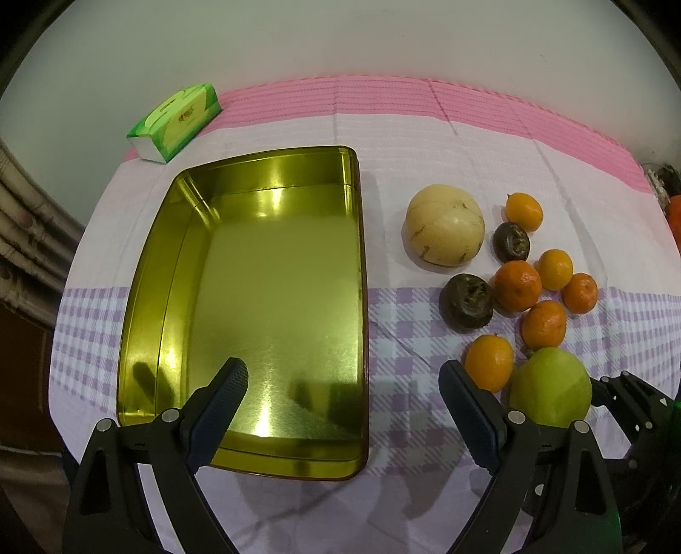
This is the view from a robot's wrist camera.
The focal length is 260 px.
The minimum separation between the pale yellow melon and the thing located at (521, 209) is 61mm.
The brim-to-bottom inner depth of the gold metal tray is 44mm.
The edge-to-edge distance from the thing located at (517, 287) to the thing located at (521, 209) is 55mm.
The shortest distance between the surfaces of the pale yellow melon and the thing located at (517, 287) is 22mm.
